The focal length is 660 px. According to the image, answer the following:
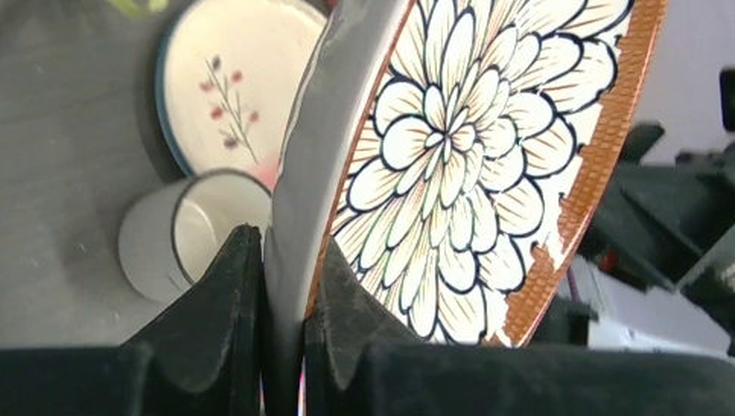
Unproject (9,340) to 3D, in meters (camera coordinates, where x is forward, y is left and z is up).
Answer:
(0.409, 0.233, -0.087)

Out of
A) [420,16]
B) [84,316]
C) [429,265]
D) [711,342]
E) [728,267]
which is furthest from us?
[711,342]

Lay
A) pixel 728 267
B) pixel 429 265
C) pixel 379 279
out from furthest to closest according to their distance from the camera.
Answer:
pixel 728 267 > pixel 429 265 > pixel 379 279

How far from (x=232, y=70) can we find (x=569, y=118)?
352 millimetres

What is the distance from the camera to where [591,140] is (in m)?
0.25

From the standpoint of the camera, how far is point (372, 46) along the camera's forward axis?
9.3 centimetres

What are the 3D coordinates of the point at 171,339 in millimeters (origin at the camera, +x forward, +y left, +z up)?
(82, 25, -17)

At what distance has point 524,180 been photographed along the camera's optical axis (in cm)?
24.0

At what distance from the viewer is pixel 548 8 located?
8.24 inches

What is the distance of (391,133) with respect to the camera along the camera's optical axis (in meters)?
0.17

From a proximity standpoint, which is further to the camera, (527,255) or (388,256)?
(527,255)

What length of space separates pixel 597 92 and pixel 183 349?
19.9 cm

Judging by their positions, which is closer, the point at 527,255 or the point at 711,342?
the point at 527,255

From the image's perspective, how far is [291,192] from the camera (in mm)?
101

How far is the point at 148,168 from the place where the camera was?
493mm

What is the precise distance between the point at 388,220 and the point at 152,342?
0.343ft

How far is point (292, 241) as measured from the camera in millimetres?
100

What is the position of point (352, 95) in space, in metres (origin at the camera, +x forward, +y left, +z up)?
(0.094, 0.002, 0.016)

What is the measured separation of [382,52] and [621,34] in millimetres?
164

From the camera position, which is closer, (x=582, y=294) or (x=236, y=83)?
(x=236, y=83)

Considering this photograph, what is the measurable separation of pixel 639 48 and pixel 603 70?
0.048ft

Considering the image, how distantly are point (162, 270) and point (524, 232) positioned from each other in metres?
0.26

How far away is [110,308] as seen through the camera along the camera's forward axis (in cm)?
45.8
